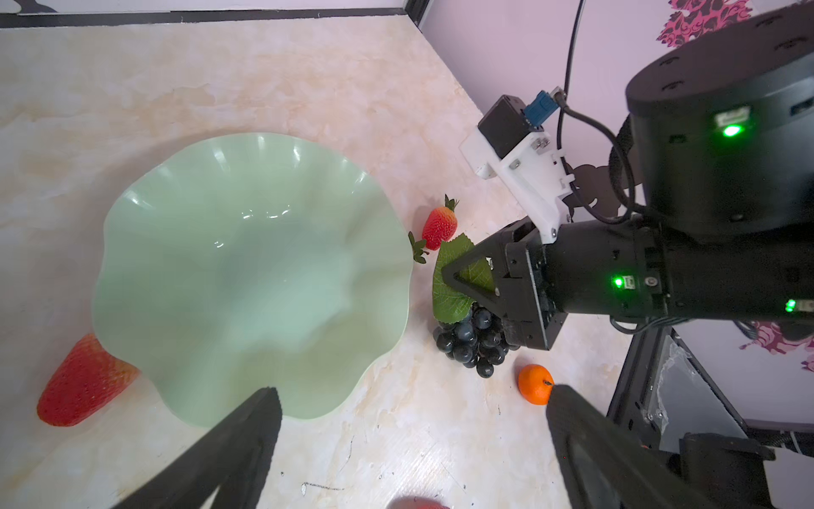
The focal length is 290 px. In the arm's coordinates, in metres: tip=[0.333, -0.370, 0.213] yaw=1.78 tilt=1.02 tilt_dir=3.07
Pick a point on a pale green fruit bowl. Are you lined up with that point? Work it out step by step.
Pale green fruit bowl: pixel (246, 272)
Spot straight below the gripper: (327, 407)
Error right in the picture ≈ -0.080 m
Error up in the picture ≈ 0.106 m
Picture right, in the arm's axes = (cos(yaw), sin(yaw)) = (cos(1.78), sin(1.78)) = (-0.208, 0.978)
Picture up, in the arm's axes = (-sin(yaw), cos(yaw)) = (-0.978, -0.208)
Move = error right × picture right + error up × picture up = -0.080 × (-0.208, 0.978) + 0.106 × (-0.978, -0.208) = (-0.087, -0.100) m
Goal = tip + move = (0.333, -0.370) + (-0.087, -0.100) = (0.246, -0.470) m
Length of the move = √((-0.087)² + (-0.100)²) = 0.133 m
Lined up (within 0.02 m)? 0.133 ≥ 0.02, so no
